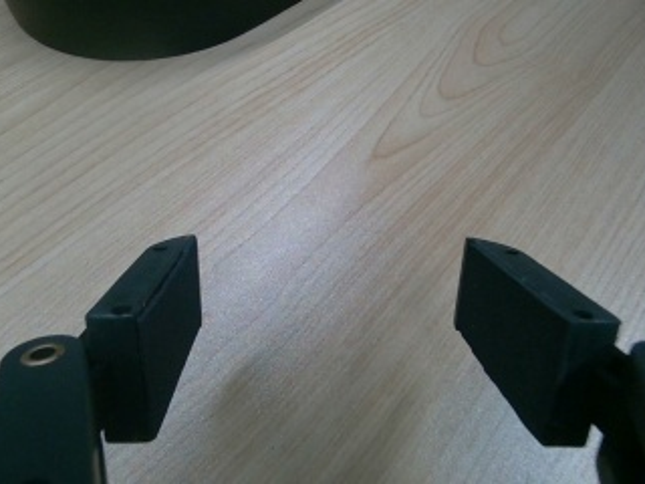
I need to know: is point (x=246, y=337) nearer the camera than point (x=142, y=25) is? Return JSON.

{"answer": true}

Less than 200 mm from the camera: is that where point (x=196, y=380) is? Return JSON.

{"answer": true}

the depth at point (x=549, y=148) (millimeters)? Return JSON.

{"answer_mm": 172}

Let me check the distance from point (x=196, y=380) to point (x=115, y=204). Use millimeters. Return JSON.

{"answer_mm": 70}

